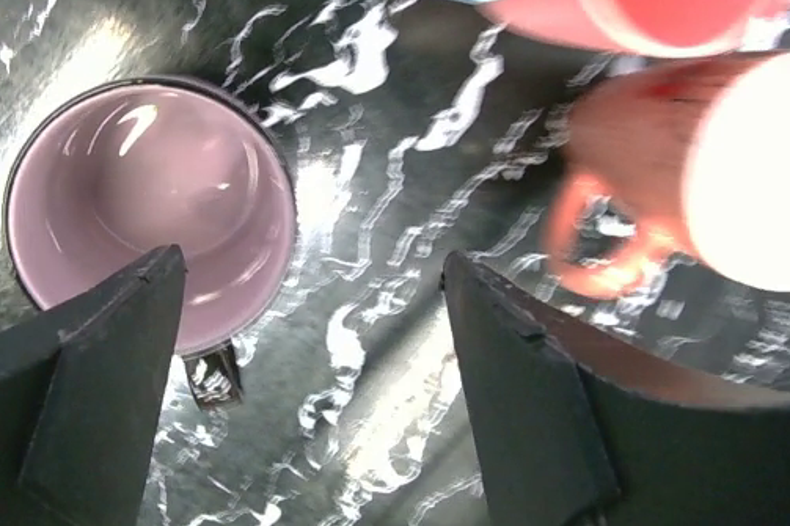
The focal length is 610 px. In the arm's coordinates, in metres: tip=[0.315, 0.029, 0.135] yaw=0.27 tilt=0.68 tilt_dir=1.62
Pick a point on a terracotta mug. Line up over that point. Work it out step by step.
Terracotta mug: pixel (704, 149)
Going straight down, the gripper lands at: (291, 209)
Offset right in the image: about 0.130 m
Offset up in the image: about 0.020 m
Image right, in the arm's axes = (cos(yaw), sin(yaw)) = (cos(0.27), sin(0.27)) = (0.964, 0.267)
Image up, in the arm's axes = (-sin(yaw), cos(yaw)) = (-0.267, 0.964)
Move = offset right * image right + offset up * image up = 0.130 * (0.964, 0.267) + 0.020 * (-0.267, 0.964) = (0.120, 0.054) m
Goal = tip + move = (0.315, 0.029) + (0.120, 0.054) = (0.435, 0.083) m
Length of the move = sqrt(0.120^2 + 0.054^2) = 0.132 m
Lined up to begin with (within 0.02 m)? 0.132 >= 0.02, so no
